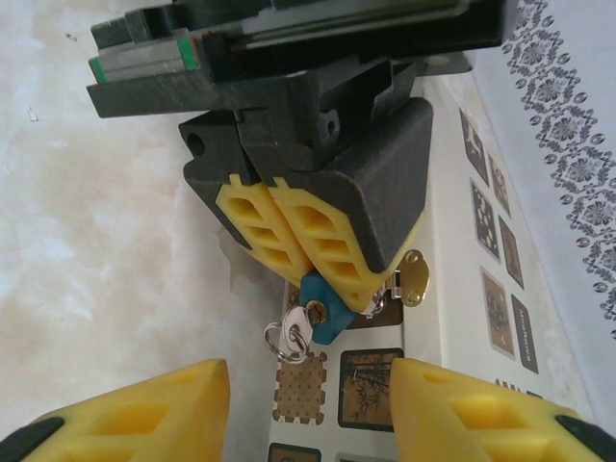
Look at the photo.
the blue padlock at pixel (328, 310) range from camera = 5 inches
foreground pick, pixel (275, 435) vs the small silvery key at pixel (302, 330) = The small silvery key at pixel (302, 330)
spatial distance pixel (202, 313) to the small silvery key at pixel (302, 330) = 4 inches
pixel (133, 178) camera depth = 8 inches
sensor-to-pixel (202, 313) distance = 8 inches
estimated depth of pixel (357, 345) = 6 inches
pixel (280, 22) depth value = 3 inches
